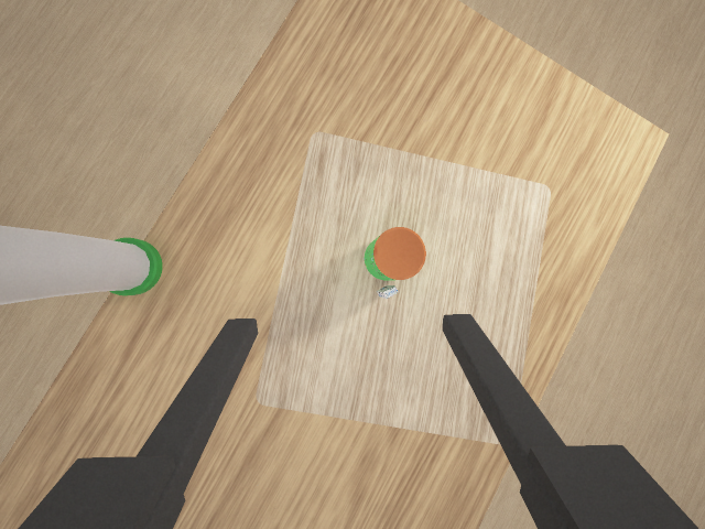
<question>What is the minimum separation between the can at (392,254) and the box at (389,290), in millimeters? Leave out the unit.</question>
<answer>8</answer>
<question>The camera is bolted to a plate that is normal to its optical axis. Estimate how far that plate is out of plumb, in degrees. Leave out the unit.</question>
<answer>84</answer>
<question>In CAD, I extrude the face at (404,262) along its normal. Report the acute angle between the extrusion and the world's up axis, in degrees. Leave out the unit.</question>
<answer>0</answer>
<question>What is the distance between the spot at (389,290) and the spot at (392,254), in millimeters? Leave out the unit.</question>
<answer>69</answer>
